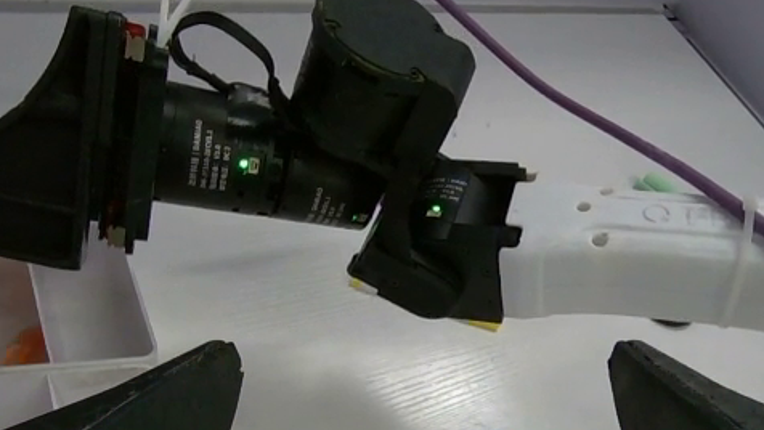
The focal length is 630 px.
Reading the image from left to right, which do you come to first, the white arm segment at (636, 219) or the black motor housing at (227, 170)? the black motor housing
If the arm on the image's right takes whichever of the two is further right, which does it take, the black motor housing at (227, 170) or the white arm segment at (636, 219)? the white arm segment
